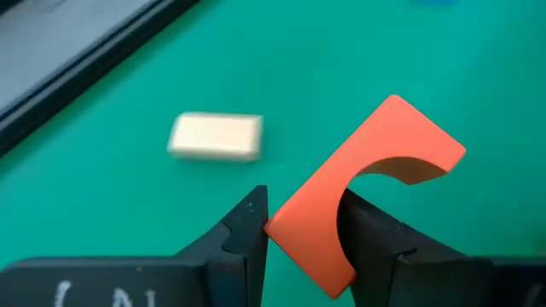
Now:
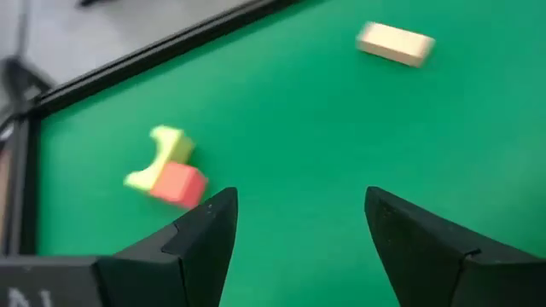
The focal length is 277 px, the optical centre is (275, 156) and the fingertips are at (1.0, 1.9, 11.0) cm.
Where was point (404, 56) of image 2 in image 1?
[235, 156]
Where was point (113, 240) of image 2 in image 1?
out of view
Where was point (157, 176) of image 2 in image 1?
out of view
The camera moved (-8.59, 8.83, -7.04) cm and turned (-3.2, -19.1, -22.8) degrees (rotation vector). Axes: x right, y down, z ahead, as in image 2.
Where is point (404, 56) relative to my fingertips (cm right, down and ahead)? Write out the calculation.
Same point in image 1: (235, 156)
Lens distortion: small
Corrected for the turn = (235, 156) rotated by (3.2, 19.1, 22.8) degrees = (332, 143)
Shift in y = 143 − 56 = 87 px
Pixels from centre = 143 − 156 = -13 px
Depth = (focal length × move down − pixels from centre × move ahead) ÷ shift = (277 × 8.83 − (-13) × (-7.04)) ÷ 87 = (2445.91 − 91.52) ÷ 87 = 2354.39 ÷ 87 = 27.1 cm
Right of the camera ≈ 12.8 cm
Down from the camera ≈ -9.8 cm
Offset = (right, down, depth) − fingertips = (12.8, -9.8, 27.1) − (1.0, 1.9, 11.0) = (11.8, -11.7, 16.1) cm
Is that point where the fingertips would close? no
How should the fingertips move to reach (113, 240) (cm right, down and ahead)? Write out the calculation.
Same point in image 1: out of view, so can't triangulate
Depth ≈ 24.9 cm
Right of the camera ≈ -14.8 cm
Down from the camera ≈ 7.6 cm
Offset = (right, down, depth) − fingertips = (-14.8, 7.6, 24.9) − (1.0, 1.9, 11.0) = (-15.8, 5.7, 13.9) cm
Is that point where the fingertips would close? no
